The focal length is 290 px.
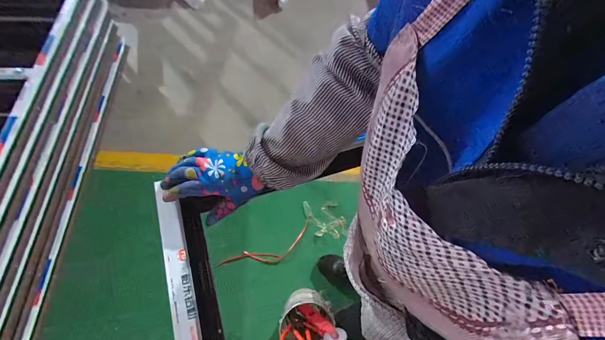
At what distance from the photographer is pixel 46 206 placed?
3.688ft

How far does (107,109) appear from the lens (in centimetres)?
127.7

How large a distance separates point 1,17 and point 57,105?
357 millimetres

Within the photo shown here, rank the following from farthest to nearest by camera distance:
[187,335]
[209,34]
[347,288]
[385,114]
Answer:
[209,34], [347,288], [187,335], [385,114]

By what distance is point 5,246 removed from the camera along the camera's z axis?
1.02 m

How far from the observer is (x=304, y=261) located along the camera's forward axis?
48.26 inches

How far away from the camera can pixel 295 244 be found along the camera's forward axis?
125.4 cm

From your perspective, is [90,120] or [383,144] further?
[90,120]

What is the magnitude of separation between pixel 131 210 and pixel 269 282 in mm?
682

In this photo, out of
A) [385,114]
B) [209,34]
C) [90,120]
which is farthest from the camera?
[209,34]

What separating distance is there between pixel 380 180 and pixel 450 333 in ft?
0.43

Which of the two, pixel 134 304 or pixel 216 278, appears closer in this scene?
pixel 216 278

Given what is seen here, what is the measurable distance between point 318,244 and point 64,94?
1183 mm

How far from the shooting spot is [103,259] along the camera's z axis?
1217mm

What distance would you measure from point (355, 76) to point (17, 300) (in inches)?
52.33

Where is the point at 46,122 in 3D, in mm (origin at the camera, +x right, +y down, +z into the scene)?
(-962, -179, 1097)

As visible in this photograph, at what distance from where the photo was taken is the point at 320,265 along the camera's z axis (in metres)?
1.22

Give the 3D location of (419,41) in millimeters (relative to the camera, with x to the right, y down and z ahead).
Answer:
(83, -91, 206)

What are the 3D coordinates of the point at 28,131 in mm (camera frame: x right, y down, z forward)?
(-993, -141, 1058)

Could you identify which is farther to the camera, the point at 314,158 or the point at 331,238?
the point at 331,238

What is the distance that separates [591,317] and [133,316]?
155.0 centimetres

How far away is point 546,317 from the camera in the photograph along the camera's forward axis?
0.17 m

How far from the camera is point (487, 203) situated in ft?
0.55
